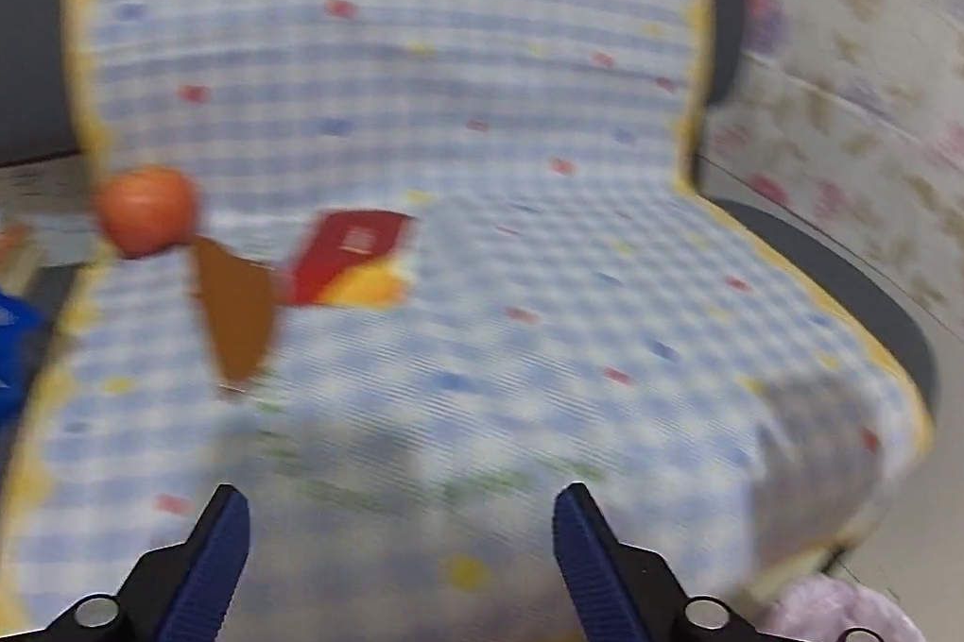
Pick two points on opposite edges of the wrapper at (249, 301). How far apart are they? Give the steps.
Physical span ≈ 5.0 cm
Endpoints: (201, 316), (281, 293)
Span in pixels = √((281 - 201)² + (316 - 293)²) = 83 px
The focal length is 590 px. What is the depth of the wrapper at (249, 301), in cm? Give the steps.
Distance = focal length × physical span / span in pixels = 590 × 5.0 / 83 = 35.5 cm
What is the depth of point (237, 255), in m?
0.367
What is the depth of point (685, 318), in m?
0.356
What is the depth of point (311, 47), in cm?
39.5
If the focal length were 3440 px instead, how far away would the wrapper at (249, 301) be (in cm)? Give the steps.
Distance = focal length × physical span / span in pixels = 3440 × 5.0 / 83 = 207.2 cm
